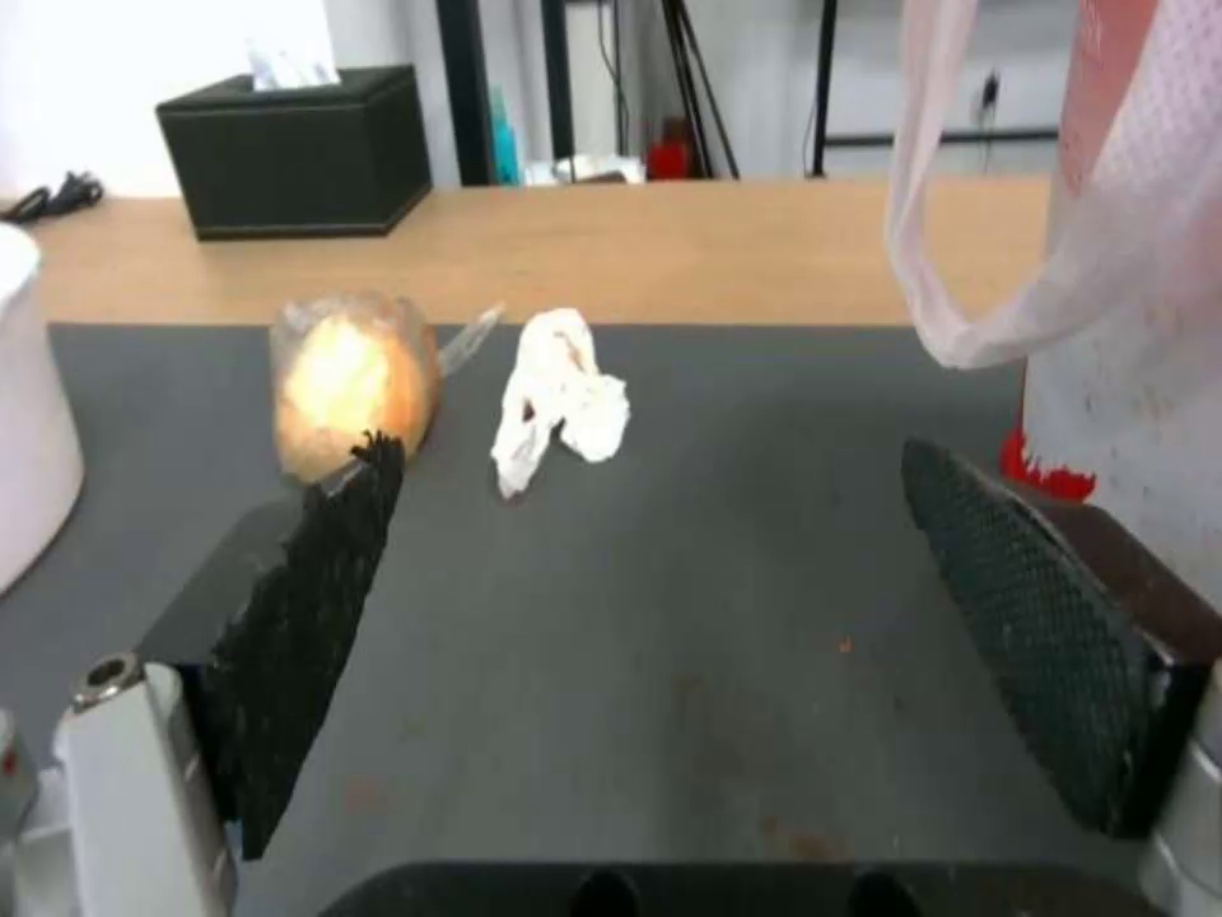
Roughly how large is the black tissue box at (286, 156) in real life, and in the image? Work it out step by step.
True span ~ 23.8 cm
Edges: (174, 163), (425, 148)
Apparent span = sqrt((425 - 174)**2 + (163 - 148)**2) = 251 px
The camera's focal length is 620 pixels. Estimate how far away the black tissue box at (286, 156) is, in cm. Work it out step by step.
Distance from the camera = focal length * true span / apparent span = 620 * 23.8 / 251 = 58.8 cm
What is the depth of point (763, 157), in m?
2.674
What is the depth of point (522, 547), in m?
0.283
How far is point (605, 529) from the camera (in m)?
0.288
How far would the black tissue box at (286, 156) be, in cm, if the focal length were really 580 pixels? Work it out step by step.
Distance from the camera = focal length * true span / apparent span = 580 * 23.8 / 251 = 55.0 cm
